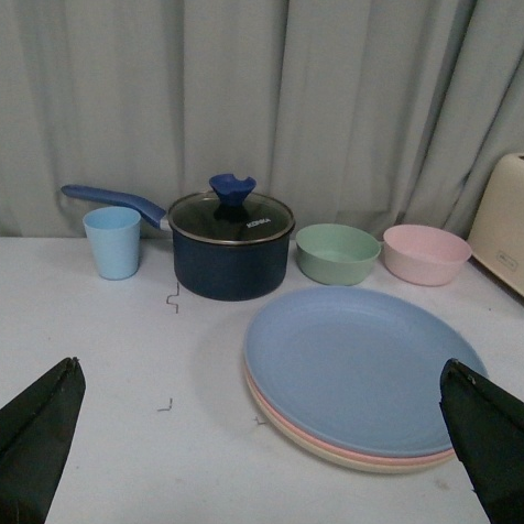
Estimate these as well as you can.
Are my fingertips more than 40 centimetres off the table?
No
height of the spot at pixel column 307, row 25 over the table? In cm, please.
31.4
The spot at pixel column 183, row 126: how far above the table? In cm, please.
18.9
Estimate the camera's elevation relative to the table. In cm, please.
32.2
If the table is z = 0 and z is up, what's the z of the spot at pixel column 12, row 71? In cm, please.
25.9
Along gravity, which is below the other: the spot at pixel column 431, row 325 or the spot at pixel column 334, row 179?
spot at pixel column 431, row 325
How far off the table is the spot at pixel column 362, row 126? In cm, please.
18.8
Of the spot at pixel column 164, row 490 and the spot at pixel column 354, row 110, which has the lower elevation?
spot at pixel column 164, row 490
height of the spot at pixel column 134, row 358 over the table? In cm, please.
0.0
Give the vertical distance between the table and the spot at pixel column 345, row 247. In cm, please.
1.7
